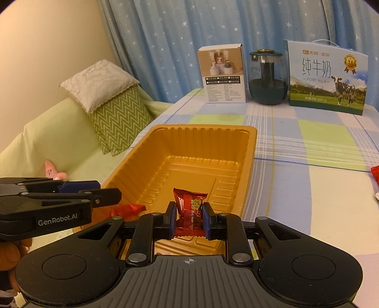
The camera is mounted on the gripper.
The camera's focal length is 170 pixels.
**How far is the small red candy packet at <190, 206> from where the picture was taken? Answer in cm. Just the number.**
14

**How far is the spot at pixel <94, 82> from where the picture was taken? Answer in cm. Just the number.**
95

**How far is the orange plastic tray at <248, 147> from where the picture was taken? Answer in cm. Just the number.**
26

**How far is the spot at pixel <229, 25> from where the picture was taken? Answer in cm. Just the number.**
63

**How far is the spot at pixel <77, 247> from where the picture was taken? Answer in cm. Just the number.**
6

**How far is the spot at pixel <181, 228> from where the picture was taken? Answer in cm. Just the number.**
13

